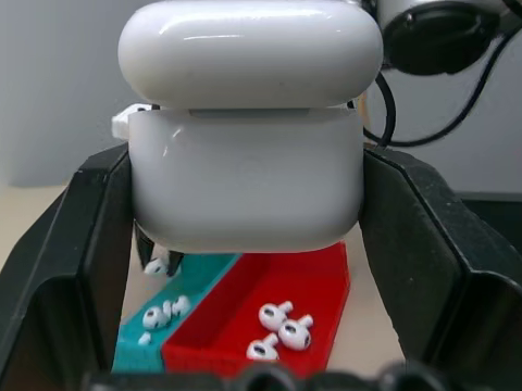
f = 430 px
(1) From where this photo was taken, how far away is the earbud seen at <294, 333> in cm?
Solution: 24.6 cm
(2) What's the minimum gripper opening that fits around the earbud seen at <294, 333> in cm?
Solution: 1.7 cm
